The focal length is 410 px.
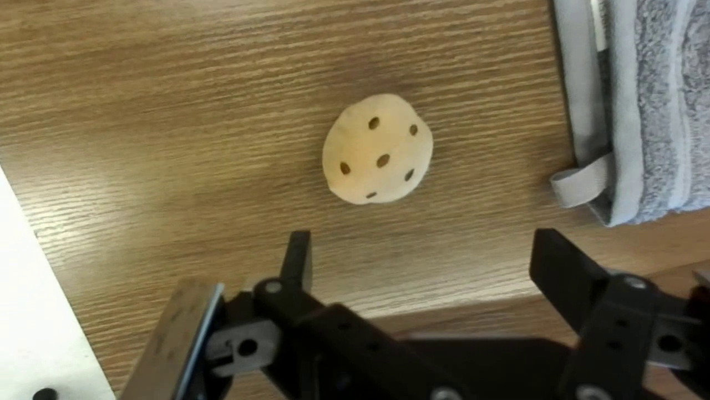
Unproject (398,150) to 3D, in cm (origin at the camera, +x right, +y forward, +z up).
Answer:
(1.9, 17.3, 2.1)

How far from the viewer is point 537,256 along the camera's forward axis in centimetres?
15.8

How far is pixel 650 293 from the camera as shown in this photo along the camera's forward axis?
0.365 ft

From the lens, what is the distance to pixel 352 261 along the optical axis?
23.8 cm

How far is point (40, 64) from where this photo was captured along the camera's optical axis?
0.633ft

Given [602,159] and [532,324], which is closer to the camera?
[602,159]

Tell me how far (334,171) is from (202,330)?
0.103 m

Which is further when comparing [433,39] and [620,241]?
[620,241]

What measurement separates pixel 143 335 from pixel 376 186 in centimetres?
18.2

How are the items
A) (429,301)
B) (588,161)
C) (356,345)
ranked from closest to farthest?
(356,345)
(588,161)
(429,301)

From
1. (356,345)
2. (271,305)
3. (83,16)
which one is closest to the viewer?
(356,345)

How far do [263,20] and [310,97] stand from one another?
4.0 centimetres

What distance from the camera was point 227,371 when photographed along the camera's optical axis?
0.365 ft

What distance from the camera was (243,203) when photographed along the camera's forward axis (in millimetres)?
221

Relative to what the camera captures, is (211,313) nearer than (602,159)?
Yes

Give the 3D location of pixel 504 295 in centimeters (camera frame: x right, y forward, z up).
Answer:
(9.2, 25.0, -5.8)

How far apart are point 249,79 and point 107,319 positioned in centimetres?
17.0

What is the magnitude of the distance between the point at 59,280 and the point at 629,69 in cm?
31.8

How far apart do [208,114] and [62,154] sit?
3.12 inches

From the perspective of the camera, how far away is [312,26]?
19.1 centimetres

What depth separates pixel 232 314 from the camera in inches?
4.39

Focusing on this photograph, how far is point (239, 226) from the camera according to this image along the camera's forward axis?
226mm

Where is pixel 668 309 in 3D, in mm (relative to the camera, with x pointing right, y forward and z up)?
(86, 111, -30)
